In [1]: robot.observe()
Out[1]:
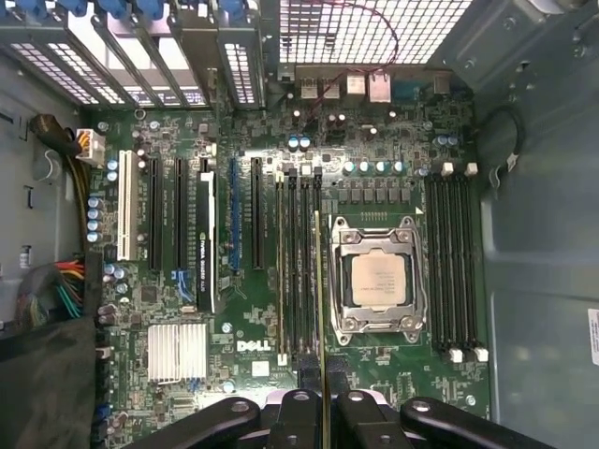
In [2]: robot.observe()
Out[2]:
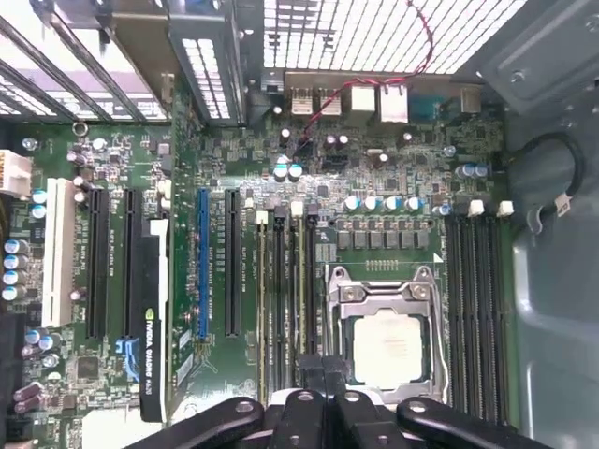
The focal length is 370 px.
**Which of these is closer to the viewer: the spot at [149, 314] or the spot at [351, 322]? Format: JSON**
{"answer": "spot at [149, 314]"}

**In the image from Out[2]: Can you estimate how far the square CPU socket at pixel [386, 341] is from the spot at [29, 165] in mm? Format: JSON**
{"answer_mm": 245}

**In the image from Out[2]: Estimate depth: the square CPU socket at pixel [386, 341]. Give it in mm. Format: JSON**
{"answer_mm": 231}

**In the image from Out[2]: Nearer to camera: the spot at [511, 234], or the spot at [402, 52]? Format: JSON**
{"answer": "spot at [402, 52]"}

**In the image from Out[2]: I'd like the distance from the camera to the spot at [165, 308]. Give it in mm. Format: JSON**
{"answer_mm": 162}

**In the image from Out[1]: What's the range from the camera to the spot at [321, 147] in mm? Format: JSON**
{"answer_mm": 310}

